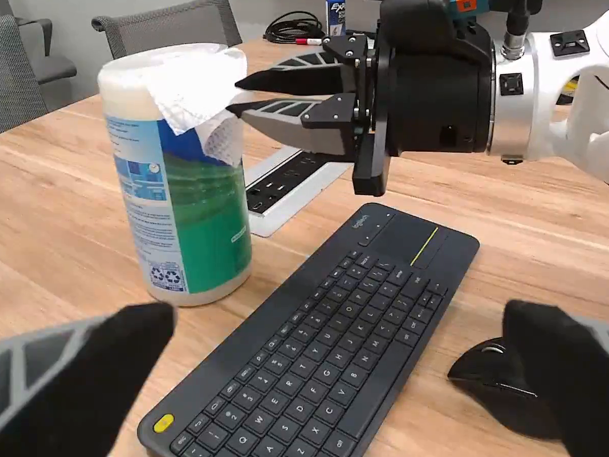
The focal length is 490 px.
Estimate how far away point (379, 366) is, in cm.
36.8
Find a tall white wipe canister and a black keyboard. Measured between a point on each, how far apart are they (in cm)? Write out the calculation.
Tall white wipe canister: at (176, 144), depth ≈ 37.0 cm
Black keyboard: at (267, 428), depth ≈ 31.8 cm
Offset in the image plane ≈ 20.6 cm
Depth offset = 37.0 − 31.8 = 5.2 cm
Distance = √(offset in the image plane² + depth offset²) = √(20.6² + 5.2²) = 21.2 cm
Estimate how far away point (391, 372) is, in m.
0.364
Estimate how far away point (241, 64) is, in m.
0.381
